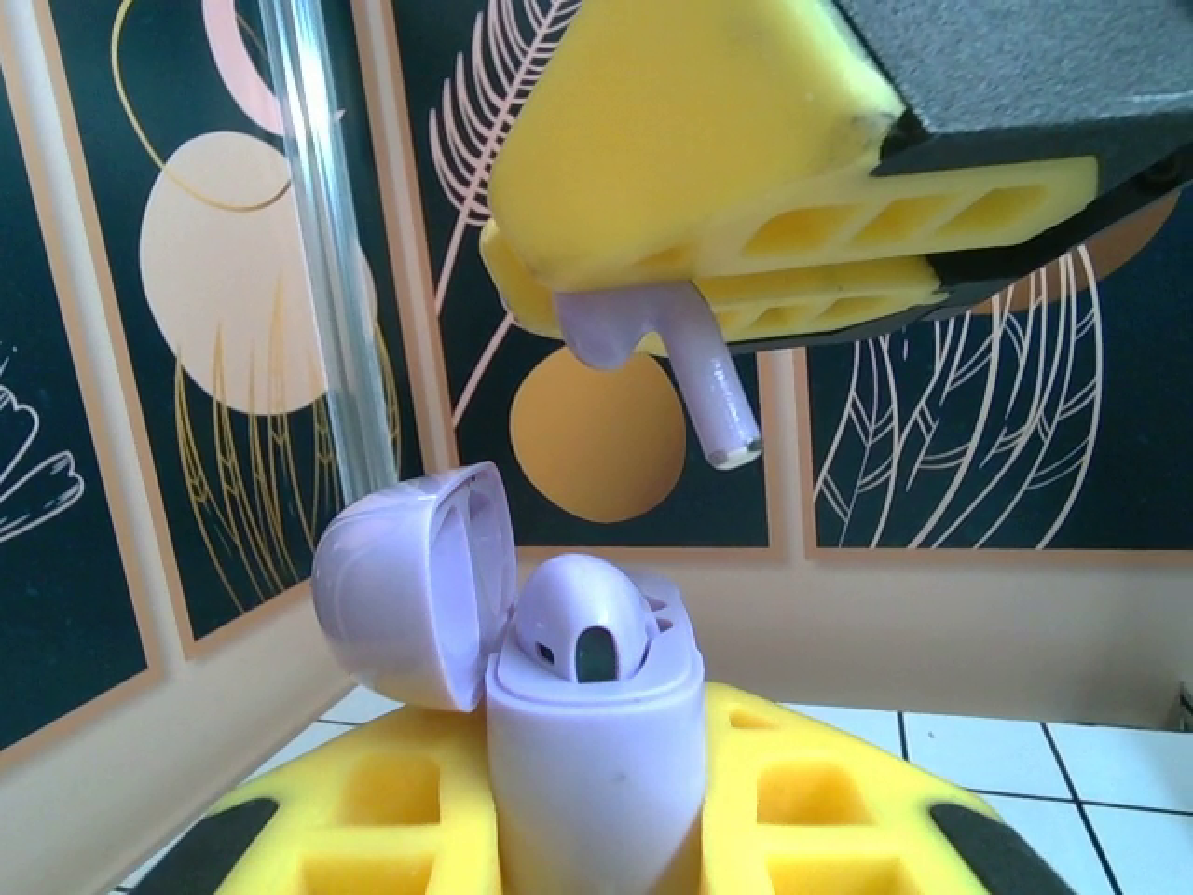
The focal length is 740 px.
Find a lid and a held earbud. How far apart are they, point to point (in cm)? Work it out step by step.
Lid: at (420, 588), depth ≈ 6.7 cm
Held earbud: at (644, 329), depth ≈ 8.3 cm
Offset across the image ≈ 3.4 cm
Depth offset = 8.3 - 6.7 = 1.6 cm
Straight-line distance = sqrt(offset across the image^2 + depth offset^2) = sqrt(3.4^2 + 1.6^2) = 3.8 cm
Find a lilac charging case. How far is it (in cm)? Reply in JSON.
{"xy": [593, 746], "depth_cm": 6.0}
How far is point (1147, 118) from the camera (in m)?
0.06
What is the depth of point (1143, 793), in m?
0.47
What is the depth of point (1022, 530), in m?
0.60
